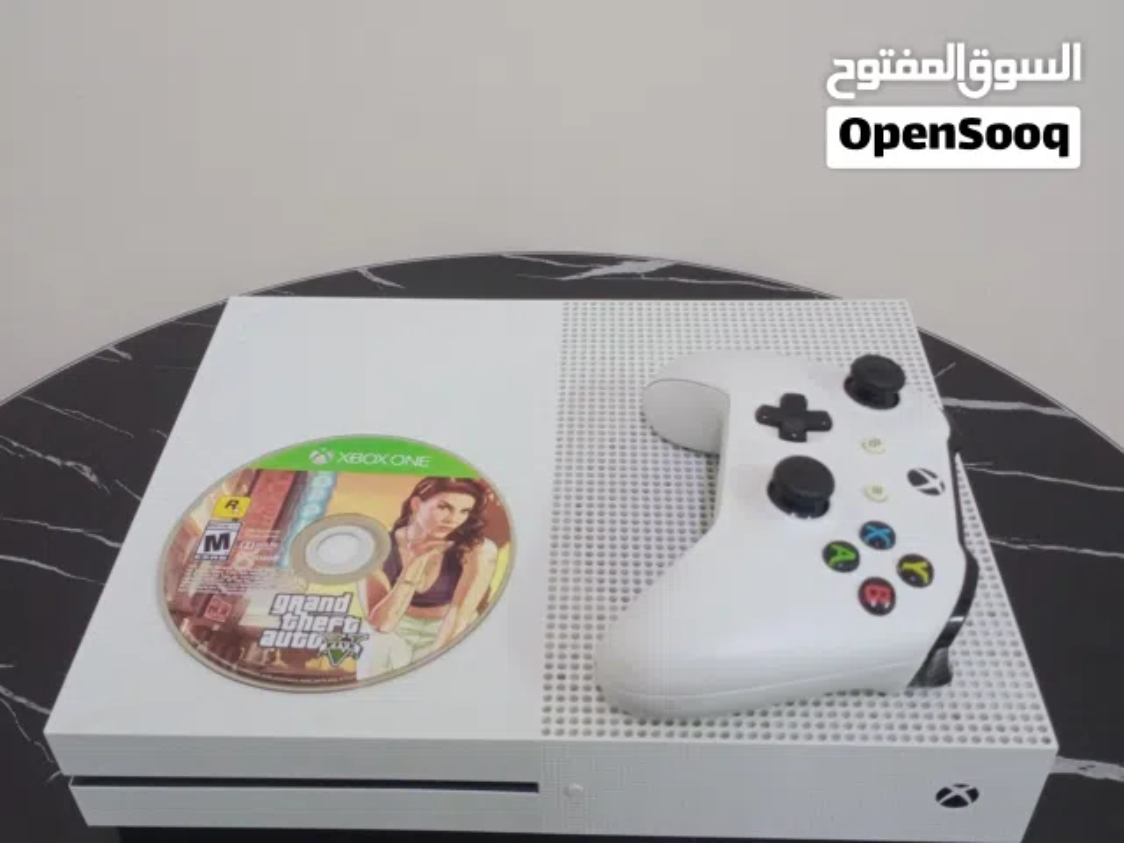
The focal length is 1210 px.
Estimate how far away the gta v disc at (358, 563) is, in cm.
41.3
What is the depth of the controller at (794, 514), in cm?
38.8
